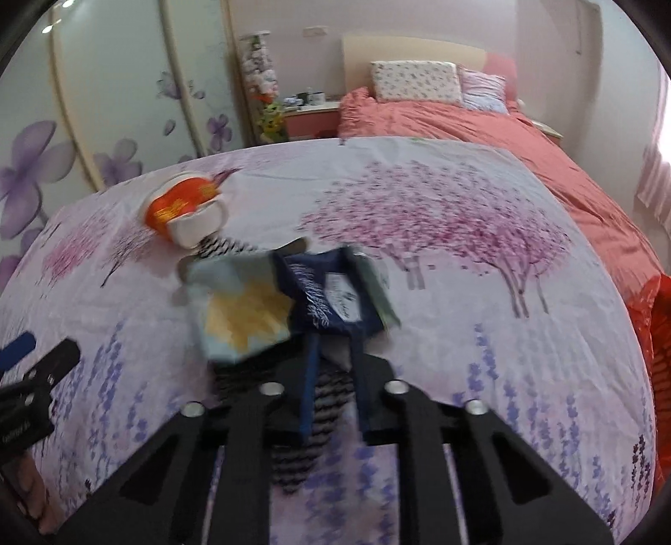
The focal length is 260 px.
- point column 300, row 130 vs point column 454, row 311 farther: Point column 300, row 130
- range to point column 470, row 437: 0.06 metres
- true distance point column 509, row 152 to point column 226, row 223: 0.42 metres
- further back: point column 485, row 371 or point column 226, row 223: Point column 226, row 223
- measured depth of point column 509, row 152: 0.32 metres
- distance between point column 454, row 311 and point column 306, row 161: 0.25 metres
